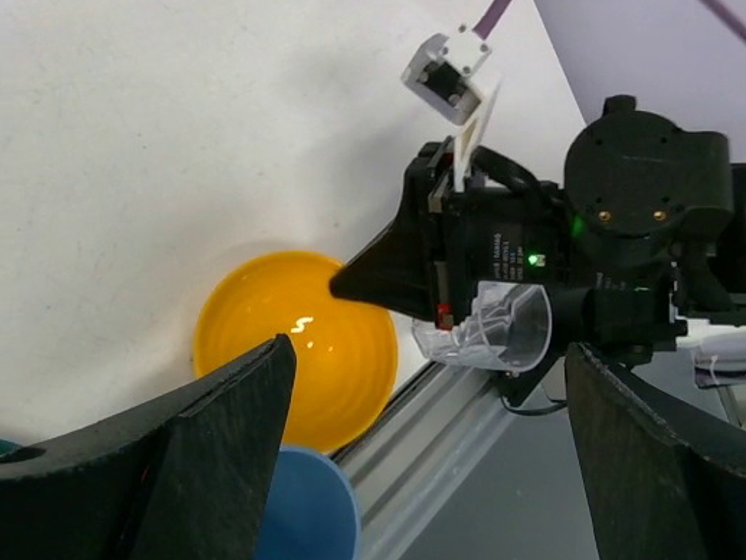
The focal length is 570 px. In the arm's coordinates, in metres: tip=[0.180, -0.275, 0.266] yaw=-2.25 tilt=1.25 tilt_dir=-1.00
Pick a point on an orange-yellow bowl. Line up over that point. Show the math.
Orange-yellow bowl: at (277, 294)
Spot straight below the gripper: (145, 387)
Gap right in the picture ≈ 0.072 m
Gap up in the picture ≈ 0.066 m
Picture right, in the arm's axes = (cos(yaw), sin(yaw)) = (cos(-2.25), sin(-2.25)) = (-0.628, -0.778)
Picture up, in the arm's axes = (-sin(yaw), cos(yaw)) = (0.778, -0.628)
Move = gap right × picture right + gap up × picture up = 0.072 × (-0.628, -0.778) + 0.066 × (0.778, -0.628) = (0.006, -0.097) m
Goal = tip + move = (0.180, -0.275) + (0.006, -0.097) = (0.186, -0.372) m
Length of the move = √(0.006² + (-0.097)²) = 0.097 m
Already lined up (within 0.02 m)? 0.097 ≥ 0.02, so no
